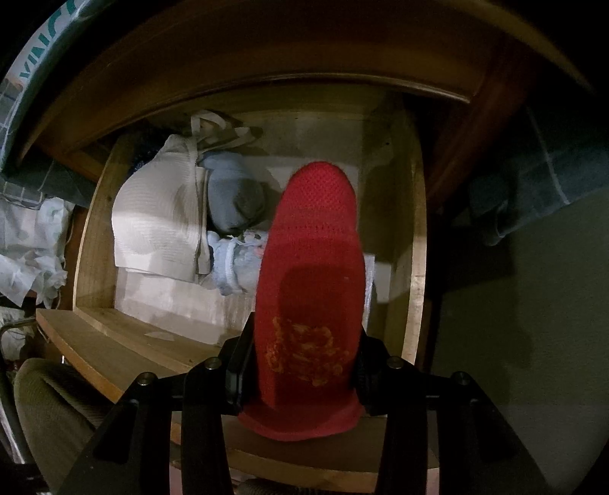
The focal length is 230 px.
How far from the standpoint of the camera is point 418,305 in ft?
0.434

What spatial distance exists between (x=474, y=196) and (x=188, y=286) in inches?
11.36

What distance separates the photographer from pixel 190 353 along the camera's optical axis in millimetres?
175

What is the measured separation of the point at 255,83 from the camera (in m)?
0.101

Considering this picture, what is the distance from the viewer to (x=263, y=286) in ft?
0.301

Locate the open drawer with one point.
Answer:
(90, 236)

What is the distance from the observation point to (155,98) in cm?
10.5

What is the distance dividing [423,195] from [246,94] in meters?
0.225

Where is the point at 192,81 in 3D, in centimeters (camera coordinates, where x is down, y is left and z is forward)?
(-10.3, 6.5, 9.6)

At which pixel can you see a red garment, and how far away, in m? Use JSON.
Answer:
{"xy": [310, 274], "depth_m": 0.083}

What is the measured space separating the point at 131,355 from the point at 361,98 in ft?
1.087

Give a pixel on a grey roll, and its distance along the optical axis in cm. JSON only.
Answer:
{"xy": [234, 200], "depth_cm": 19.8}

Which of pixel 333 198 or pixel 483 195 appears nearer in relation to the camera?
pixel 333 198

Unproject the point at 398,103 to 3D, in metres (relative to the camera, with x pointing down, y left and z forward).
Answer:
(-0.151, -0.092, 0.178)

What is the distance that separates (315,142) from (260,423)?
0.858 feet

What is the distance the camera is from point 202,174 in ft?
0.643

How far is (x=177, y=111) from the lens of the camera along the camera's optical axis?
0.765ft

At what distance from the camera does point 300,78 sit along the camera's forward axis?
97 millimetres

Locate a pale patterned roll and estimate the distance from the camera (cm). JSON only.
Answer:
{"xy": [238, 267], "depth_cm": 18.5}

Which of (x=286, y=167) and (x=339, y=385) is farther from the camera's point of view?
(x=286, y=167)
